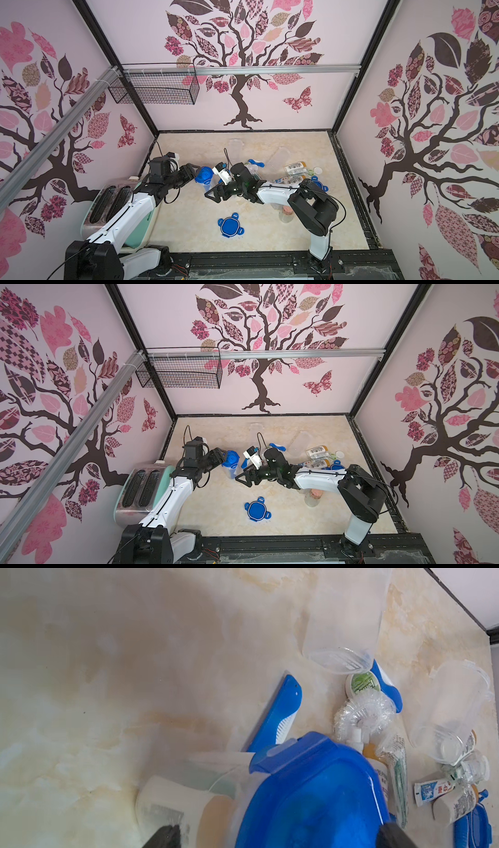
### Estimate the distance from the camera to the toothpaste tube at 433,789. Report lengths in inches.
about 17.7 in

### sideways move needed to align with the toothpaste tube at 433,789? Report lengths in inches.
9.1 in to the right

